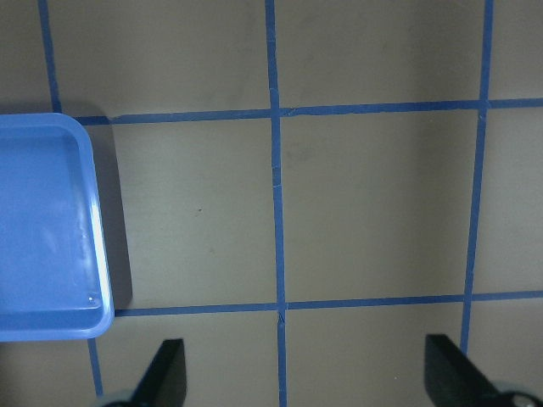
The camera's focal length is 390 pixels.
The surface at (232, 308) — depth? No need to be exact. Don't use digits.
fifty-one centimetres
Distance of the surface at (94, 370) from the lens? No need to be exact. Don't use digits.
fifty-two centimetres
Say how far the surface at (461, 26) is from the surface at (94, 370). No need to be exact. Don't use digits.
sixty-two centimetres
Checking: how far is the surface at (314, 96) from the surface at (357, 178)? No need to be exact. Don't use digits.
eleven centimetres
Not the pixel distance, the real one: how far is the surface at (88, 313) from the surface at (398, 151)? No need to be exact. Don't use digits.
forty-three centimetres
